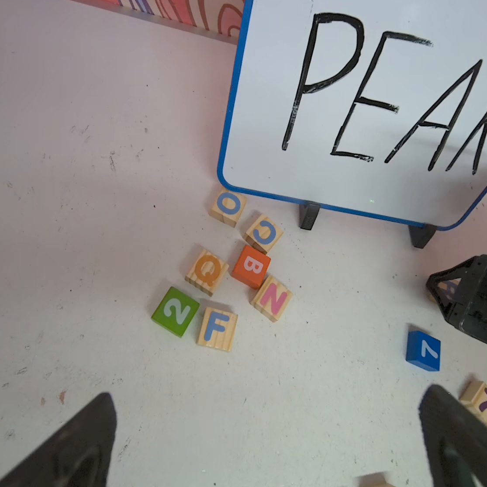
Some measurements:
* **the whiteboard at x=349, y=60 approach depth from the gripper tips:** 21 centimetres.
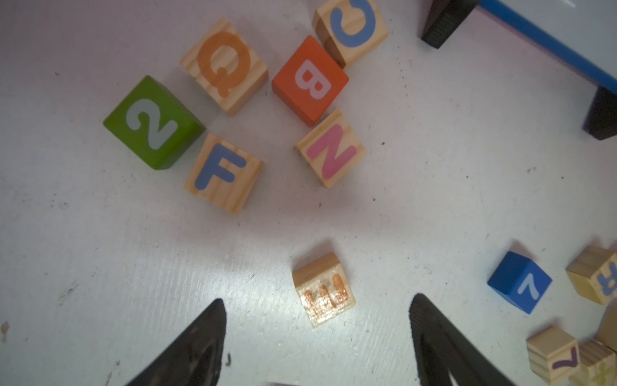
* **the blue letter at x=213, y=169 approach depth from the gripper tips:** 4 centimetres.
